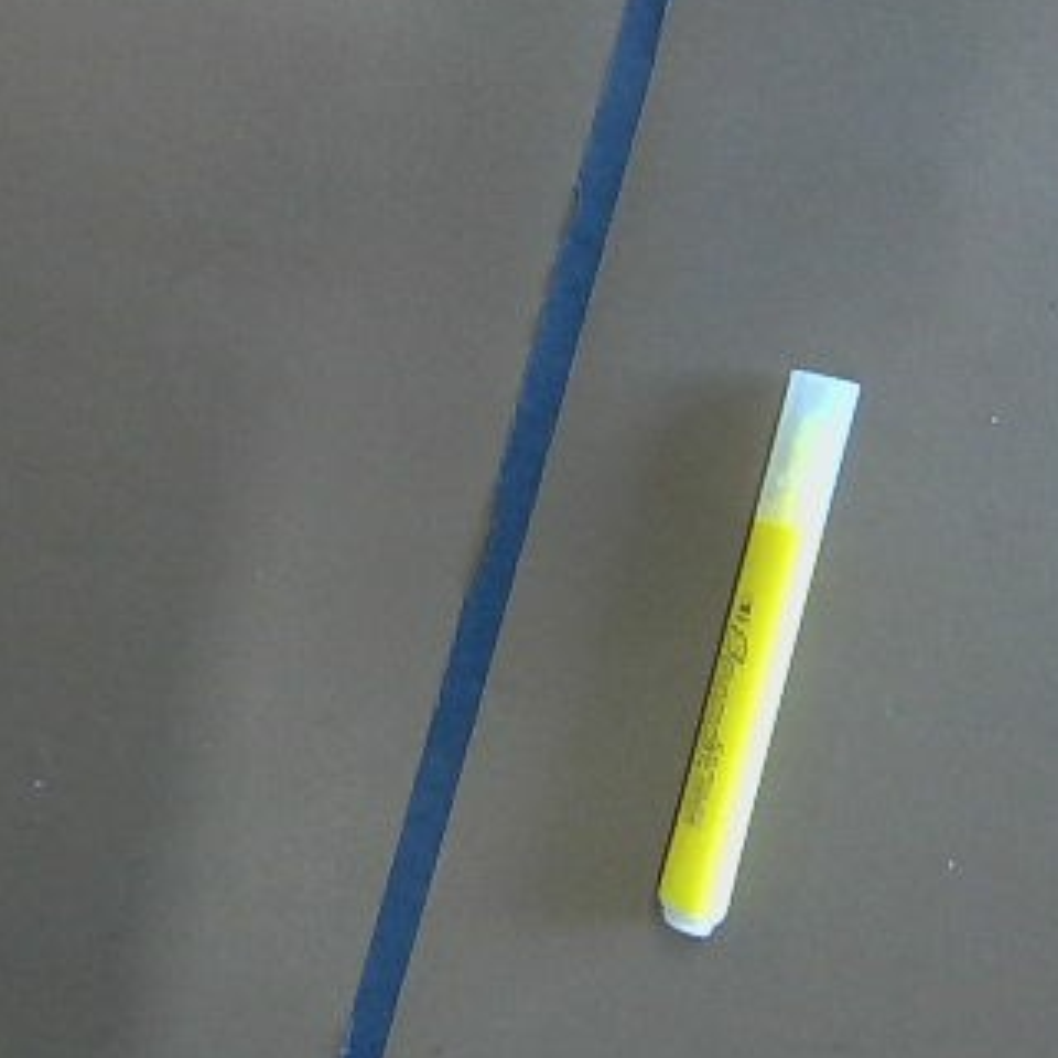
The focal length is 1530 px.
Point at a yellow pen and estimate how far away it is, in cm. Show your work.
Pixel: (755, 656)
Edge pixels: (683, 931), (824, 377)
Apparent span = √((824 - 683)² + (931 - 377)²) = 572 px
Physical span ≈ 13.2 cm
Depth = focal length × physical span / apparent span = 1530 × 13.2 / 572 = 35.3 cm
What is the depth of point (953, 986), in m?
0.359
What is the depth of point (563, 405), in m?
0.363
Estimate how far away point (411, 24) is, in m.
0.364
